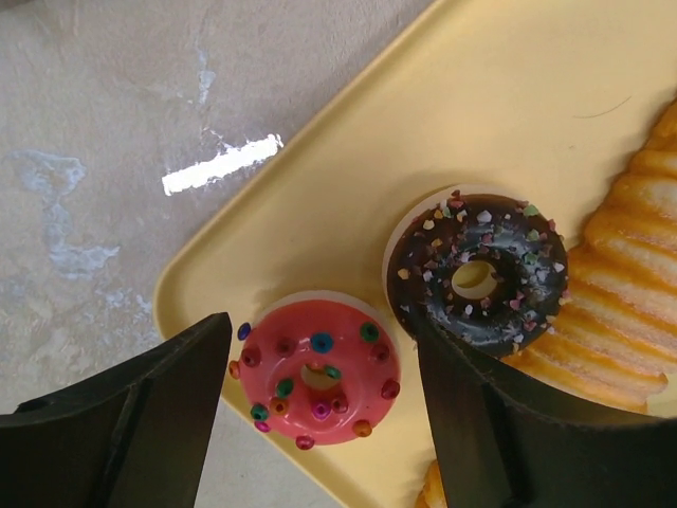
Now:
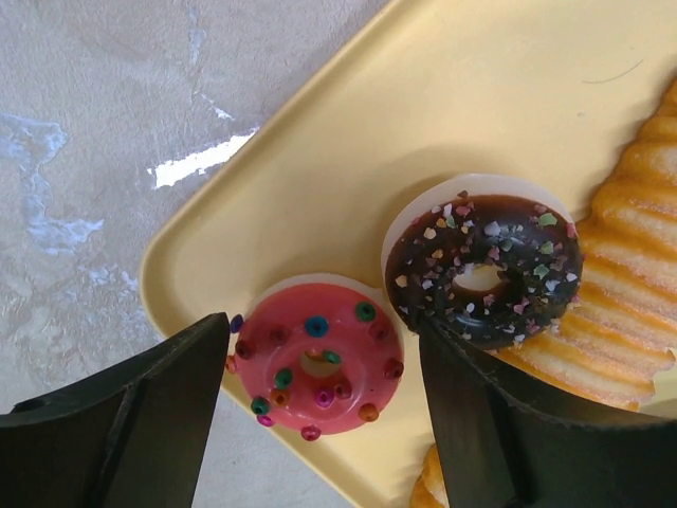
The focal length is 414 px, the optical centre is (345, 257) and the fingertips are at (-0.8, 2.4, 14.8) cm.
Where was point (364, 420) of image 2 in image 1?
[357, 435]
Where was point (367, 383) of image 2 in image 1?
[364, 400]
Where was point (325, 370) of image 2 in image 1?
[324, 384]
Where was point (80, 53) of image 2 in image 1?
[99, 94]
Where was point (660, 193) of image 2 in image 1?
[648, 224]
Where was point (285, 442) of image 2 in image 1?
[286, 454]
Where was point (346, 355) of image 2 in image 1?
[346, 371]
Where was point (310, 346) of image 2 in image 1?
[312, 359]
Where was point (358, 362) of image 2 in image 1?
[357, 379]
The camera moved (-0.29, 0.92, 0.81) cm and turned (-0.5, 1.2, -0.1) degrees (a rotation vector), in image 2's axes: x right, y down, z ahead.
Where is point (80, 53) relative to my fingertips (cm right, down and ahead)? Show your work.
Same point in image 1: (99, 94)
Lens distortion: small
Corrected for the turn = (99, 94) rotated by (0.5, -1.2, 0.1) degrees = (87, 87)
Shift in y = 87 - 53 = 34 px
Pixels from centre = 87 - 257 = -170 px
Depth = (focal length * move down - pixels from centre * move ahead) / shift = (414 * 0.92 - (-170) * 0.81) / 34 = (380.88 - (-137.7)) / 34 = 518.58 / 34 = 15.3 cm
Right of the camera ~ -9.9 cm
Down from the camera ~ -7.7 cm
Offset = (right, down, depth) - fingertips = (-9.9, -7.7, 15.3) - (-0.8, 2.4, 14.8) = (-9.1, -10.1, 0.5) cm
Would the fingertips close on that exact spot? no
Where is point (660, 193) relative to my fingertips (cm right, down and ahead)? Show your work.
Same point in image 1: (648, 224)
Lens distortion: small
Corrected for the turn = (648, 224) rotated by (0.5, -1.2, 0.1) degrees = (635, 221)
Shift in y = 221 - 193 = 28 px
Pixels from centre = 221 - 257 = -36 px
Depth = (focal length * move down - pixels from centre * move ahead) / shift = (414 * 0.92 - (-36) * 0.81) / 28 = (380.88 - (-29.16)) / 28 = 410.04 / 28 = 14.6 cm
Right of the camera ~ 11.3 cm
Down from the camera ~ -2.3 cm
Offset = (right, down, depth) - fingertips = (11.3, -2.3, 14.6) - (-0.8, 2.4, 14.8) = (12.1, -4.7, -0.2) cm
Would the fingertips close on that exact spot? no
